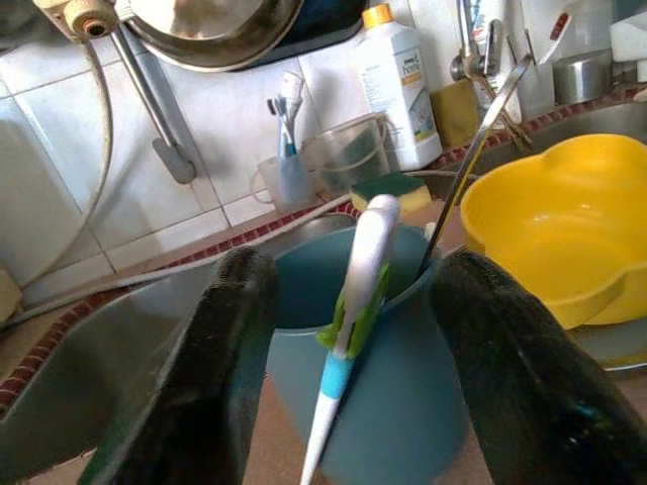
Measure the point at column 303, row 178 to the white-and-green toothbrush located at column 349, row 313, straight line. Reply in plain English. It comes to 0.496 m.
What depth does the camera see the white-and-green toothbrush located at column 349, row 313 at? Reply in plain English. The camera is 0.111 m from the white-and-green toothbrush located at column 349, row 313.
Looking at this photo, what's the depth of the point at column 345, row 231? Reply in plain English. Somewhere near 0.193 m.
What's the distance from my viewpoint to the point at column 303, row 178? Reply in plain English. 0.593 m or so.
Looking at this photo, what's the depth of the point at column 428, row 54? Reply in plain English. Approximately 0.656 m.
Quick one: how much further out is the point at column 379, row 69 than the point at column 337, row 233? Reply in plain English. It's 0.366 m deeper.
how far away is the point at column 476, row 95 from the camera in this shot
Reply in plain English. Around 0.665 m.
